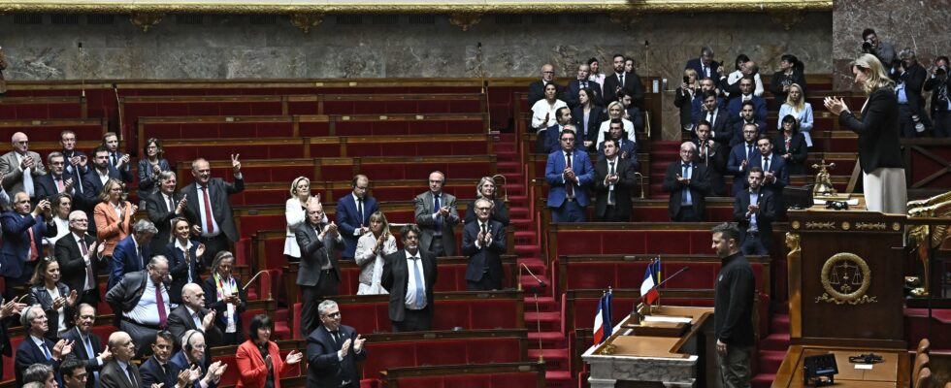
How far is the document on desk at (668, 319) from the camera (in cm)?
1319.5
